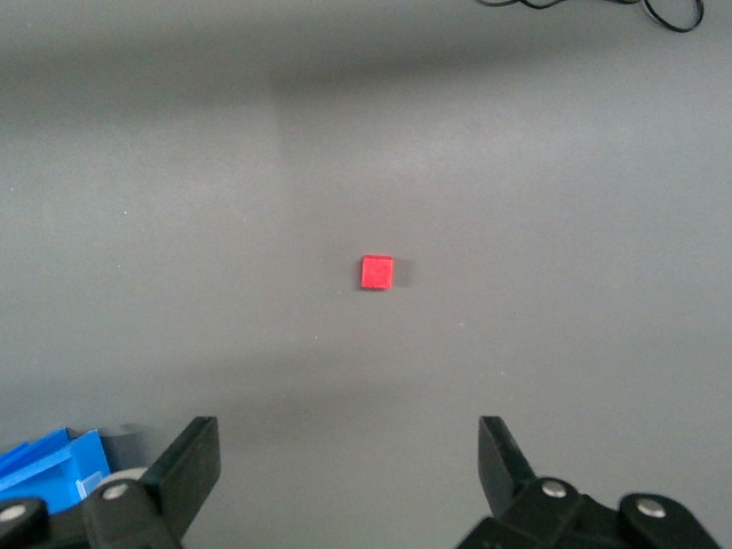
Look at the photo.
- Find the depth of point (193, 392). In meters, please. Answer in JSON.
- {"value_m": 0.590}
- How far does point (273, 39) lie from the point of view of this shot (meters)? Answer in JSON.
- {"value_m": 0.534}
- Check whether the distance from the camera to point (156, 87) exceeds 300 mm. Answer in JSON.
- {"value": true}
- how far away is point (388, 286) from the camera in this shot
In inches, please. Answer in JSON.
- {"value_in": 22.0}
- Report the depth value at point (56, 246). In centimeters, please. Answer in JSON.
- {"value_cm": 56.7}
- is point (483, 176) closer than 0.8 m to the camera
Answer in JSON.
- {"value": true}
